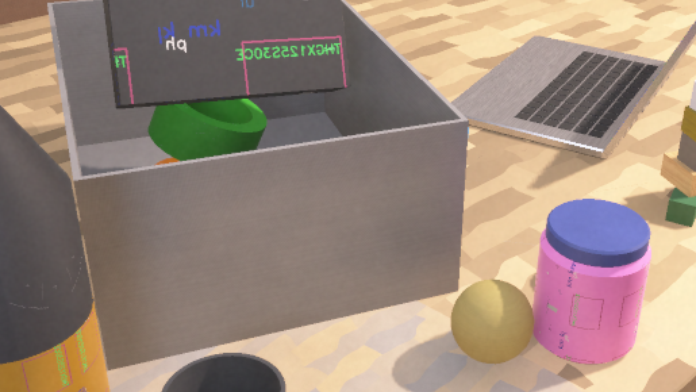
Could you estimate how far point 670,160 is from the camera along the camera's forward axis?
90.8 cm

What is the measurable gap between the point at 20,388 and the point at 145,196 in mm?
186

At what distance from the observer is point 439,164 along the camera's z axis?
2.383 feet

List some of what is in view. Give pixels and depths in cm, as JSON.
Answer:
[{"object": "jar", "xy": [591, 280], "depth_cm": 66.5}]

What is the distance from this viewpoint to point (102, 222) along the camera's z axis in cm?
65.7

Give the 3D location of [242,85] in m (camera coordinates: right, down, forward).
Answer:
(-0.096, -0.101, 0.832)

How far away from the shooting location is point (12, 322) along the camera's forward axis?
1.594ft

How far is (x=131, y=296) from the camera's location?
2.281 feet

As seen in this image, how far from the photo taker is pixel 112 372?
2.361 ft

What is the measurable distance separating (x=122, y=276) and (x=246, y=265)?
0.093 meters

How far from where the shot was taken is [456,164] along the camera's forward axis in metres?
0.731

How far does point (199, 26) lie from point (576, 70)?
59.8cm

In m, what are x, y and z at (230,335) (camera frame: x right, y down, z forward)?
(-0.095, 0.114, 0.743)

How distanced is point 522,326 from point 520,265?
6.24 inches

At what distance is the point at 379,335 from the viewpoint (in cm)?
74.9
